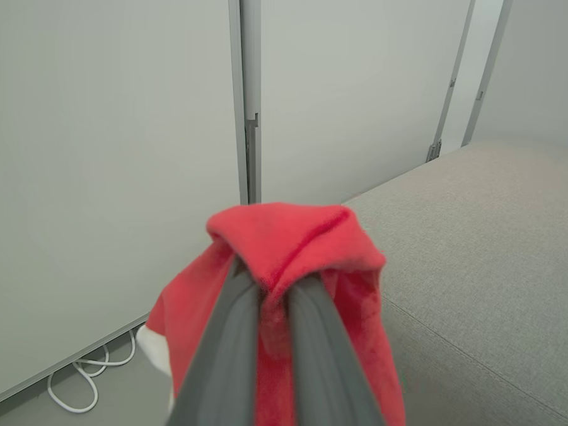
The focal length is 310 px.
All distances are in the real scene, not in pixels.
**how far between point x=481, y=358 and point x=106, y=213**
Roughly 65.1 centimeters

**Am I right that point x=301, y=186 is closer to the camera than point x=106, y=213, or not? (yes/no)**
No

**Can you estimate how far point x=193, y=251 is from point x=486, y=307?**
Roughly 62.1 centimeters

